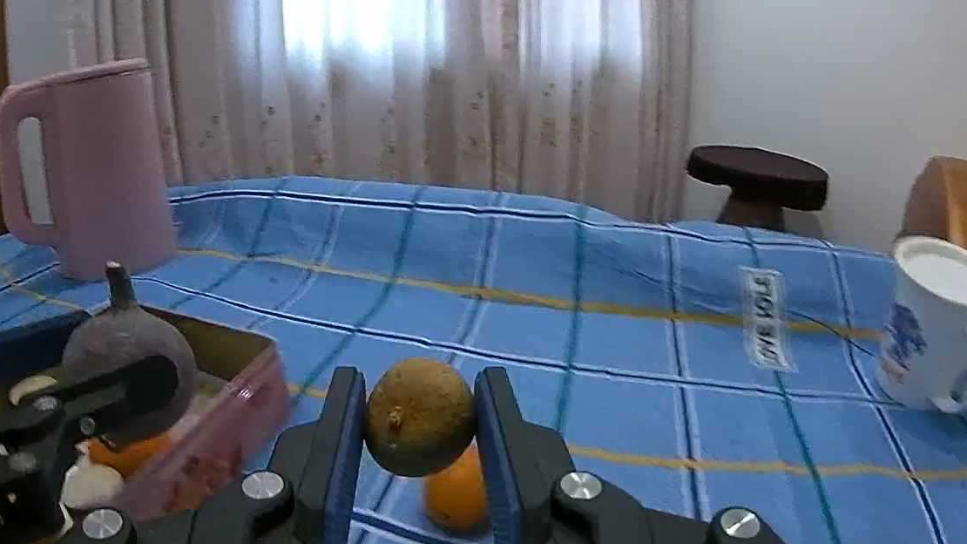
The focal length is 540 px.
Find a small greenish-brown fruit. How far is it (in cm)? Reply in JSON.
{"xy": [420, 413], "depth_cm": 10.9}
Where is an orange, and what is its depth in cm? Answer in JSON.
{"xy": [454, 496], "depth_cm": 21.3}
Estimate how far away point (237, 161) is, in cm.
116.9
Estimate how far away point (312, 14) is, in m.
1.183
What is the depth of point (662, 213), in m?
2.316
